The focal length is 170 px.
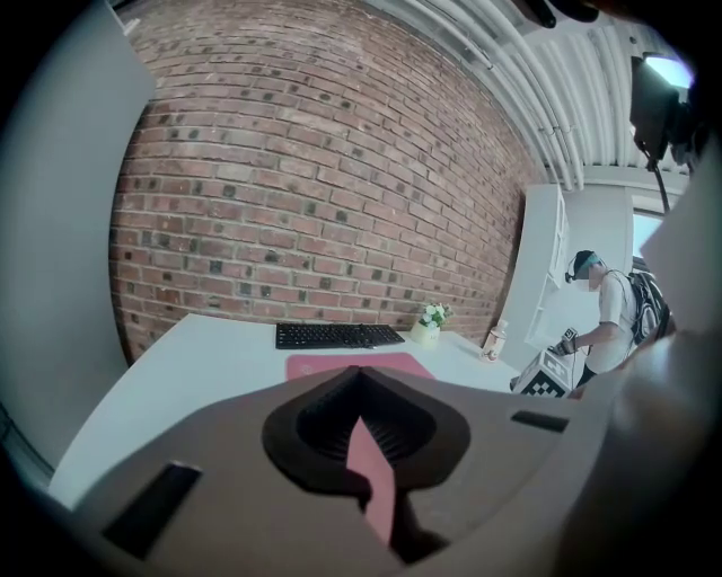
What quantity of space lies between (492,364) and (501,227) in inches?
36.35

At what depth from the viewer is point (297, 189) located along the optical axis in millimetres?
475

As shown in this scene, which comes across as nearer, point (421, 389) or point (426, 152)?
point (421, 389)

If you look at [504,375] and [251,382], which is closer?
[251,382]

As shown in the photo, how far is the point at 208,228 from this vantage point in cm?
40.1

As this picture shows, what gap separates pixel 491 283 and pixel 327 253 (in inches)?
44.98

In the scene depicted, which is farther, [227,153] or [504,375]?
[504,375]

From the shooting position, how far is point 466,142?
26.06 inches

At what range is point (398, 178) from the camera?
1.927 ft

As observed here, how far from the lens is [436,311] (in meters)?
0.603

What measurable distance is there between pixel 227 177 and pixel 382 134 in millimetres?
559

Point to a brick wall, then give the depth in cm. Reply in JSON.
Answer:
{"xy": [316, 180], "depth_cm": 48.8}

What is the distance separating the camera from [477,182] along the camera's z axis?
75.3 centimetres

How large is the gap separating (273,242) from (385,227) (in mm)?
398

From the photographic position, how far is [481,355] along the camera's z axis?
600 millimetres

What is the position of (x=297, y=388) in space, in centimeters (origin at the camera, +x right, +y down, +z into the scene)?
(-3.2, 5.3, 7.7)

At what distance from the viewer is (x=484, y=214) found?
0.832 meters

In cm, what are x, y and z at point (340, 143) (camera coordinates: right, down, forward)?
(-6.4, -48.3, 47.6)
